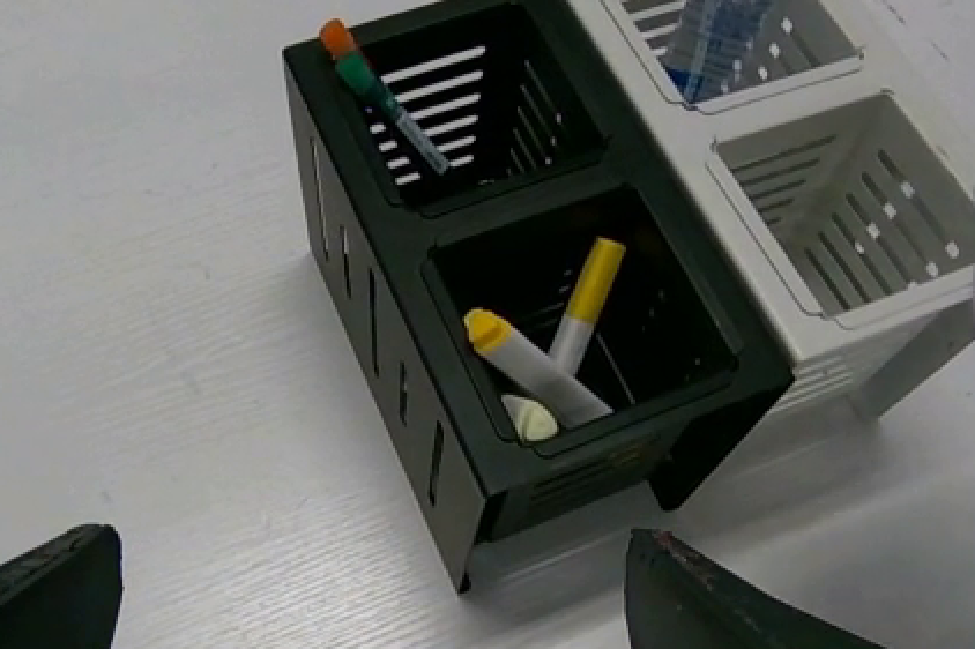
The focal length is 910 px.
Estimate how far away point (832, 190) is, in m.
0.37
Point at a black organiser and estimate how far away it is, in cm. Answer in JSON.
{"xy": [497, 70], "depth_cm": 36.7}
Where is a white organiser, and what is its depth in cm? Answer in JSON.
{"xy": [825, 172], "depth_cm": 36.0}
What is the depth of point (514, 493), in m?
0.29
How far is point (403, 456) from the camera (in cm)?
39.9
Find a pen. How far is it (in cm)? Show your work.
Position in the image: (354, 68)
Opposite edges: (323, 26), (435, 173)
Size in pixels = √((435 − 323)² + (173 − 26)²) = 185 px
Actual size ≈ 6.7 cm
Distance = focal length × actual size ÷ size in pixels = 910 × 6.7 ÷ 185 = 33.0 cm
